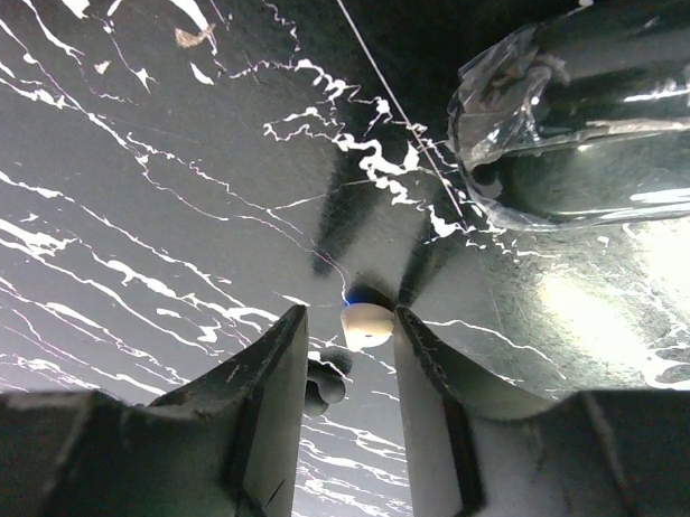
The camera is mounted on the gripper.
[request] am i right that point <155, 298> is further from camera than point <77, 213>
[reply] Yes.
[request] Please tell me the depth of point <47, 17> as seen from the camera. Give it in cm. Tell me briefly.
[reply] Roughly 10 centimetres from the viewpoint.
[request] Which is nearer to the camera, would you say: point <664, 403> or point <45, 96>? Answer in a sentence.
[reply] It's point <664, 403>.
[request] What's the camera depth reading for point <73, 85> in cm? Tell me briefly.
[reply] Roughly 11 centimetres.
